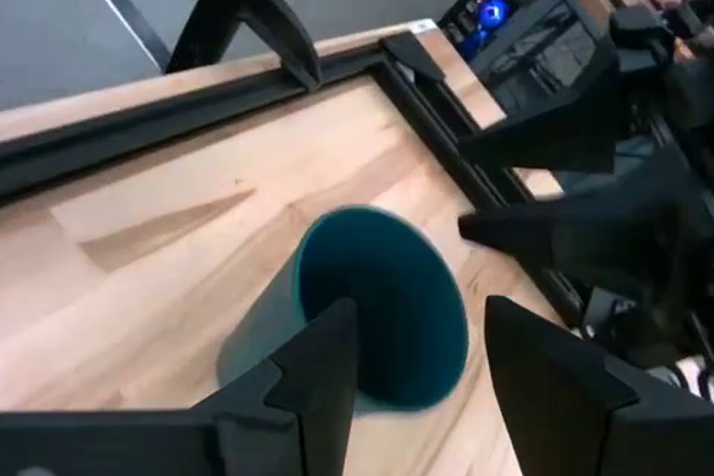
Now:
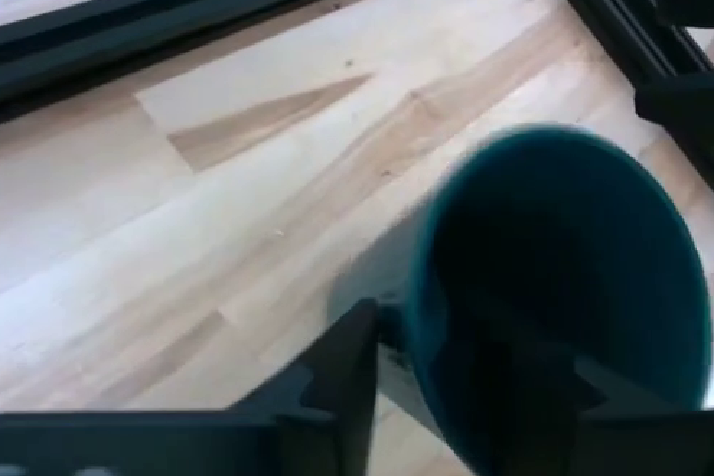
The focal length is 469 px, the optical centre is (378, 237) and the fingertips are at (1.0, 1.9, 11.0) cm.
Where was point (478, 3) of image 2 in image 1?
[343, 132]
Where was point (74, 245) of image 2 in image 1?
out of view
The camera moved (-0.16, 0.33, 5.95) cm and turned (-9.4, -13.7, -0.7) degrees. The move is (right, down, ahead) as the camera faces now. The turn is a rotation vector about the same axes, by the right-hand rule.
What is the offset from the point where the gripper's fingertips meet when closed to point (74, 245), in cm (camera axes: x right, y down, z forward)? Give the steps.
In image 1: out of view, so can't triangulate
Estimated depth ≈ 15.9 cm
Right of the camera = (x - centre x) · depth / focal length = (74 - 378) · 15.9 / 469 = -10.3 cm
Down from the camera = (y - centre y) · depth / focal length = (245 - 237) · 15.9 / 469 = 0.3 cm
Offset = (right, down, depth) - fingertips = (-10.3, 0.3, 15.9) - (1.0, 1.9, 11.0) = (-11.3, -1.6, 4.9) cm
Between the fingers? no
